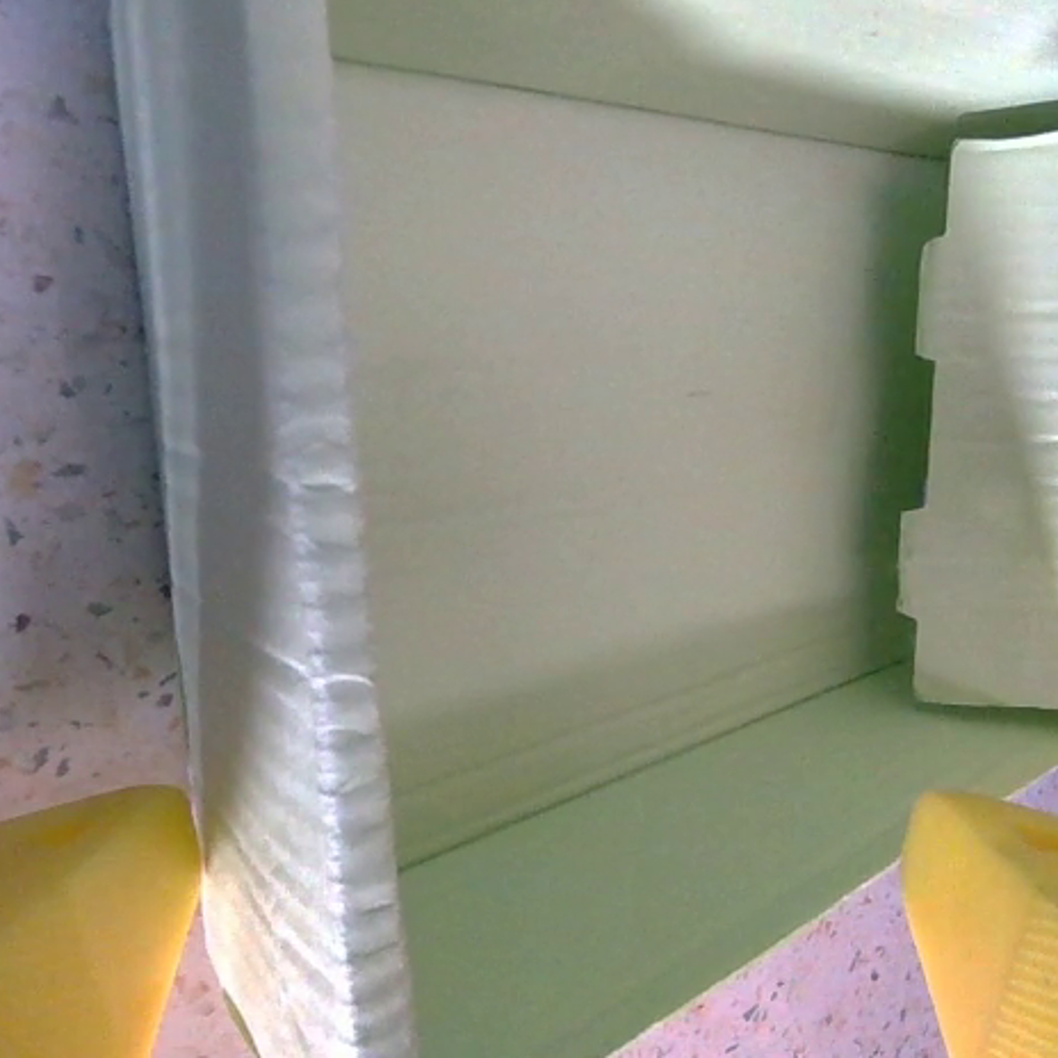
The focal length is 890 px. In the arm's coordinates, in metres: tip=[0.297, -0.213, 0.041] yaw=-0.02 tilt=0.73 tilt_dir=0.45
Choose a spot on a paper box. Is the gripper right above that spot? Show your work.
Paper box: pixel (559, 717)
Where the gripper would land: (406, 741)
Offset right in the picture ≈ 0.025 m
Offset up in the picture ≈ -0.003 m
Picture right, in the arm's axes = (cos(yaw), sin(yaw)) = (cos(-0.02), sin(-0.02)) = (1.000, -0.020)
Picture up, in the arm's axes = (-sin(yaw), cos(yaw)) = (0.020, 1.000)
Move = offset right * picture right + offset up * picture up = 0.025 * (1.000, -0.020) + (-0.003) * (0.020, 1.000) = (0.025, -0.004) m
Target = tip + move = (0.297, -0.213) + (0.025, -0.004) = (0.322, -0.217) m
Distance to move = sqrt(0.025^2 + (-0.004)^2) = 0.025 m
Lined up (within 0.02 m)? 0.025 >= 0.02, so no
